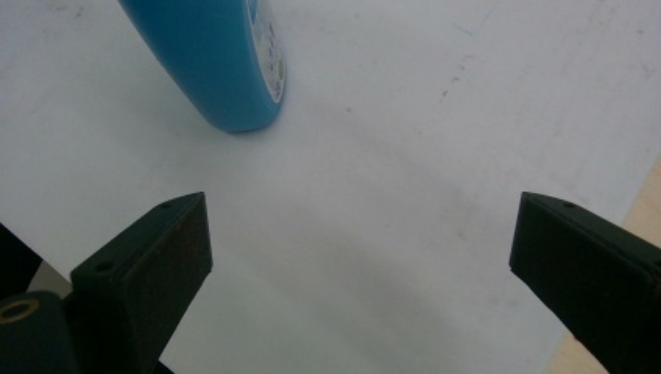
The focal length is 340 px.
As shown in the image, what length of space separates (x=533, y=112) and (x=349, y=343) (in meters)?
0.164

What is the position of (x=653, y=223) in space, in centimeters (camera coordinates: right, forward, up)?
(18.8, 19.6, -2.2)

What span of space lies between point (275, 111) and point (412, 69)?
87mm

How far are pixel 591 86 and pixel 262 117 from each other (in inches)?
7.57

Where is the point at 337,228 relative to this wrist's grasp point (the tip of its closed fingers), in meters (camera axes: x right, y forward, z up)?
(-0.005, 0.069, -0.016)

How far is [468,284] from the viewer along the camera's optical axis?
6.82 inches

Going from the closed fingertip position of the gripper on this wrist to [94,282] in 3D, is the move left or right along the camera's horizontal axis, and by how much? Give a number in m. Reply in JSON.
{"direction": "left", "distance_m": 0.048}

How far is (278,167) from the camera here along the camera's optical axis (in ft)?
0.627

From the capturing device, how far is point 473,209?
182 millimetres

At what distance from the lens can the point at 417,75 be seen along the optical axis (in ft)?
0.666

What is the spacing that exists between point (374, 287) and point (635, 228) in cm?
15.7

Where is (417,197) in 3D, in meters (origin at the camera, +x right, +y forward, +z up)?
(0.047, 0.185, -0.006)

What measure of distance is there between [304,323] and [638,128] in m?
0.215

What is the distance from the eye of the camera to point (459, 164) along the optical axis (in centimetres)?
18.9

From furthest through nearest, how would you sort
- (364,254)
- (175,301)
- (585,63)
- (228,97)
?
(585,63) → (364,254) → (228,97) → (175,301)

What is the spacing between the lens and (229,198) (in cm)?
18.7

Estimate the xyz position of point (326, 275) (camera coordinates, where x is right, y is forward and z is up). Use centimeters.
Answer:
(-0.2, 17.6, -4.6)

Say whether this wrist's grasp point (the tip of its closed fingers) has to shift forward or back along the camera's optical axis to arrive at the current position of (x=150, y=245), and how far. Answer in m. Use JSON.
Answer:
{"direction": "back", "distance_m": 0.046}

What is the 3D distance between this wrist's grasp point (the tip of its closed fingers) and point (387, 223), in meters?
0.074

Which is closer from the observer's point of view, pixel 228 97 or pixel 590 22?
pixel 228 97

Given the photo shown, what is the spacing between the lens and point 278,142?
0.195 metres

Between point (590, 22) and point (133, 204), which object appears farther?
point (590, 22)

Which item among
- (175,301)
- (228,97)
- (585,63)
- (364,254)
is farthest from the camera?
(585,63)

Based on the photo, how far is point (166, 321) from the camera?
0.070 meters

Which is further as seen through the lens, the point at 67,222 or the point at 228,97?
the point at 67,222

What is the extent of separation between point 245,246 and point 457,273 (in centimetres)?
11.2

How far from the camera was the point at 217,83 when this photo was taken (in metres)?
0.145
